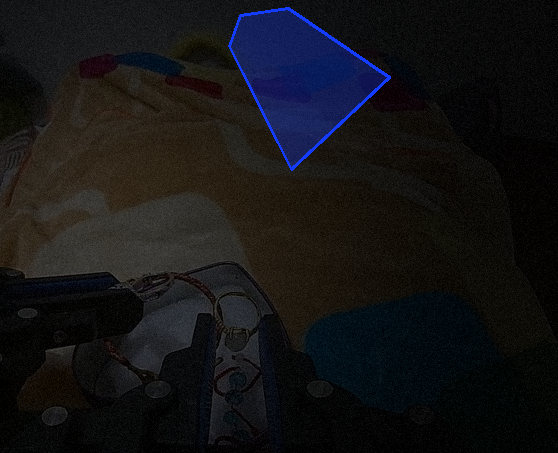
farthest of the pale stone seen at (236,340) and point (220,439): The pale stone seen at (236,340)
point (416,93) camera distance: 21 in
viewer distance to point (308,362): 4 in
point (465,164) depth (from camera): 15 in
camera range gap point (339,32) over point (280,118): 25 in
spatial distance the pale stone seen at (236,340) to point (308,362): 2 in
